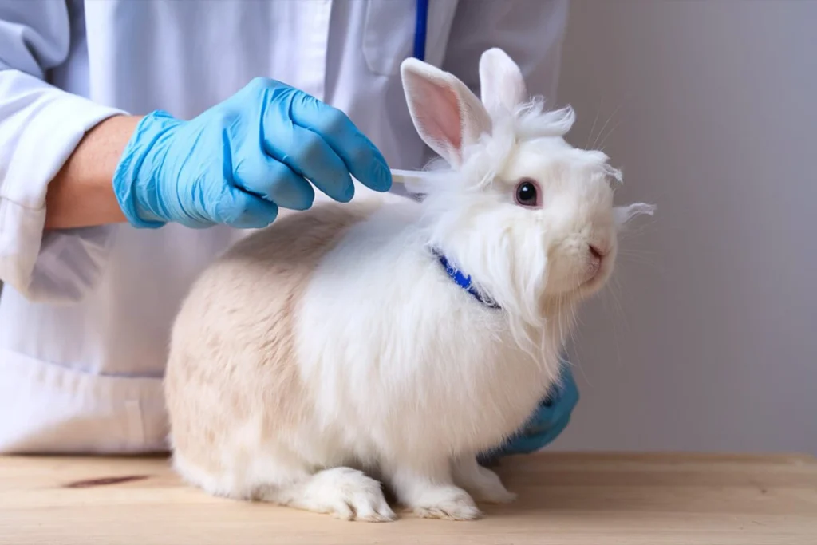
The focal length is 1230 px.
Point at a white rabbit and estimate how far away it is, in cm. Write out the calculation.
Pixel: (394, 320)
Edges: (207, 490), (583, 150)
Size in pixels = sqrt((583 - 207)**2 + (490 - 150)**2) = 507 px
Actual size ~ 31.4 cm
Depth = focal length * actual size / size in pixels = 1230 * 31.4 / 507 = 76.2 cm
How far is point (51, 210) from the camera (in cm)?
85.5
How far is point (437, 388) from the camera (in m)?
0.738
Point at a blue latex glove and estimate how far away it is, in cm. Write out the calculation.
Pixel: (242, 159)
Edges: (112, 181), (370, 142)
Size in pixels = sqrt((370 - 112)**2 + (181 - 142)**2) = 261 px
Actual size ~ 16.3 cm
Depth = focal length * actual size / size in pixels = 1230 * 16.3 / 261 = 76.8 cm
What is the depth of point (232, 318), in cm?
79.0
